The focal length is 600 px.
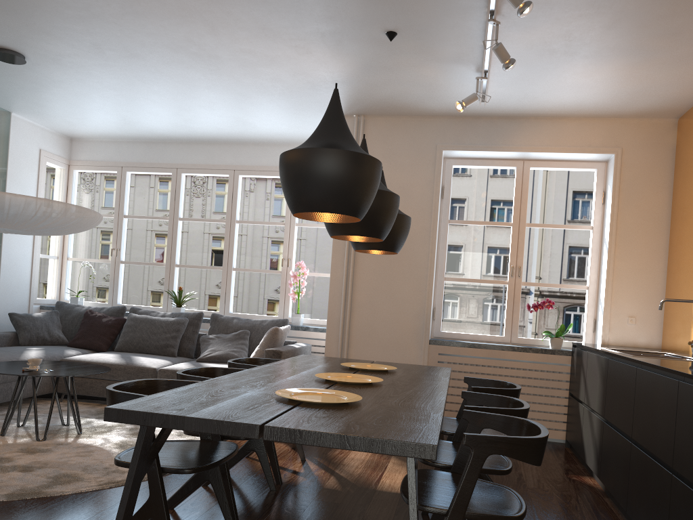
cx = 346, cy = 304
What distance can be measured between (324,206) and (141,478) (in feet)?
3.85

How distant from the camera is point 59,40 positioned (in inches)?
167

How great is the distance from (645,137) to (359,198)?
3783 mm

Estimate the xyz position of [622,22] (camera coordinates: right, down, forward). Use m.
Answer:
(1.58, -1.61, 3.41)

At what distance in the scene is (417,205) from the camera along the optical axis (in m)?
5.34

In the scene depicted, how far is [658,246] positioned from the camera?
4.96m

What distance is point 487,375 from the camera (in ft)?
17.1

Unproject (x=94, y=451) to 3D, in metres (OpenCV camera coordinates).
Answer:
(-1.62, 0.94, 3.84)

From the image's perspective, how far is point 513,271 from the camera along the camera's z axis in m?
5.40

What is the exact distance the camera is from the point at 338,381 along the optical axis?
299cm

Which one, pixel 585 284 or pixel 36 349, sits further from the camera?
pixel 585 284

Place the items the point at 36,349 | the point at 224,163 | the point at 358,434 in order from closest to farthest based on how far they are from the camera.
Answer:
the point at 358,434 < the point at 36,349 < the point at 224,163

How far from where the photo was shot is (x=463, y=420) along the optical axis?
3.08m

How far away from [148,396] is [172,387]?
53 cm

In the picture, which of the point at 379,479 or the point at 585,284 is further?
the point at 585,284

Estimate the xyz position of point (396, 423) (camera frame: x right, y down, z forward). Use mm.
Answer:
(170, 404, 2043)

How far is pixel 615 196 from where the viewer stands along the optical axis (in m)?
5.02

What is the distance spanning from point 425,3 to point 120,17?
6.38 feet

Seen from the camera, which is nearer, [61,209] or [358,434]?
[358,434]

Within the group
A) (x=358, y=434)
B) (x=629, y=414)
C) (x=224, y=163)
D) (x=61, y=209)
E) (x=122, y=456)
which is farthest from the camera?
(x=224, y=163)

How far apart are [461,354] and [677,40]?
9.13ft

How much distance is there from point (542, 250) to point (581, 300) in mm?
5263

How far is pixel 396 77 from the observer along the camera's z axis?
176 inches
